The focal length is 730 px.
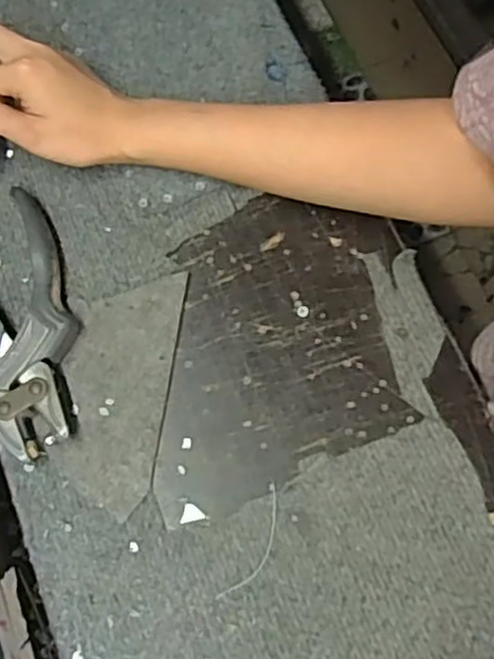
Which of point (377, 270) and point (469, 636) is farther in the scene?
point (377, 270)

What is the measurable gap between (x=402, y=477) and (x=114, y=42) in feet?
1.171

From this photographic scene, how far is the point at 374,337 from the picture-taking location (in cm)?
47.0

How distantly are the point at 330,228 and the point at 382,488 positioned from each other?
16.5 centimetres

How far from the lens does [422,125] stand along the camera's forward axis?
1.384ft

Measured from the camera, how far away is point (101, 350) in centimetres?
45.8

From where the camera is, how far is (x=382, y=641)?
0.426 metres

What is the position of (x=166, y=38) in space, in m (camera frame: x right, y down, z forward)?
(-0.060, -0.216, 0.519)

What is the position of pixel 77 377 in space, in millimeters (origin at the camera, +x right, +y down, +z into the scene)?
(-109, 30, 455)

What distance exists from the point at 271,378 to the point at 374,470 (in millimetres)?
80

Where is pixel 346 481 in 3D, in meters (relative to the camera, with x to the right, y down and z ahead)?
(0.056, 0.087, 0.446)

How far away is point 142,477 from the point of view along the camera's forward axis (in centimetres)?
44.1

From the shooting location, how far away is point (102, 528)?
43.3cm

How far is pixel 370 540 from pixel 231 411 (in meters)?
0.107

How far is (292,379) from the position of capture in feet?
1.520

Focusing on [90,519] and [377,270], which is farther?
[377,270]

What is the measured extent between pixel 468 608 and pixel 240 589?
12.4cm

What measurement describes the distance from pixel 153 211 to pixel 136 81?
104 millimetres

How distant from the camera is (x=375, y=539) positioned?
439 millimetres

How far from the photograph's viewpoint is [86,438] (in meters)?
0.444
